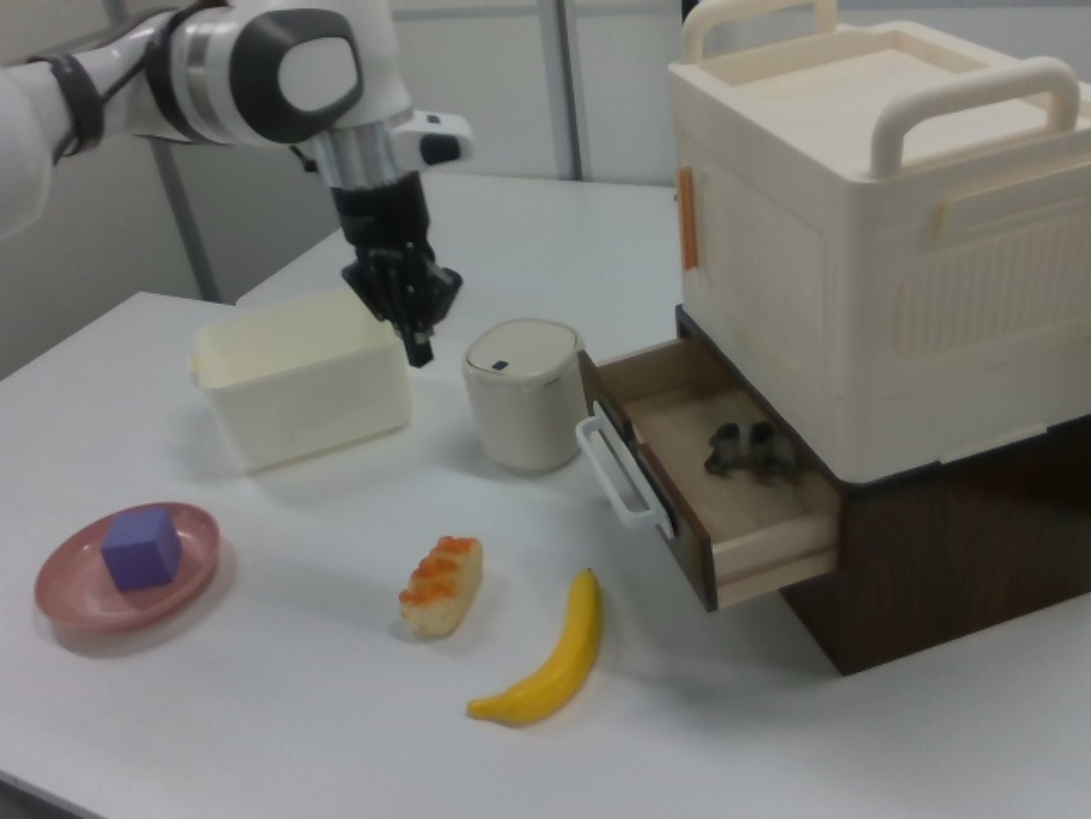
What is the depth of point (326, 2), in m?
0.742
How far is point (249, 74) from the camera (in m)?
0.697
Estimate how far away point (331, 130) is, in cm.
80.0
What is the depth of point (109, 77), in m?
0.734
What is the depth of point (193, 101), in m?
0.728
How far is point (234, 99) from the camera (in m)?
0.704
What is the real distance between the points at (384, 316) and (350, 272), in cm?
5.0
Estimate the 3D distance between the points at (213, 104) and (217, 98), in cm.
0.8
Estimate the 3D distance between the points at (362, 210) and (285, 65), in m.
0.155
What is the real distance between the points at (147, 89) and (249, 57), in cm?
10.5
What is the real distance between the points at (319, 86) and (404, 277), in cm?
19.7
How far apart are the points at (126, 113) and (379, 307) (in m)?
0.265
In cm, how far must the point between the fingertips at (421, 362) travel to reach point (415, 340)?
3.0
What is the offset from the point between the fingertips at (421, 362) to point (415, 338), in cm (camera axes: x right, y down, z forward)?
-0.3, -2.0, -2.3
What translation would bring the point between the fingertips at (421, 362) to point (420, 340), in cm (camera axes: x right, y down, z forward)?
0.2, -1.9, -2.6
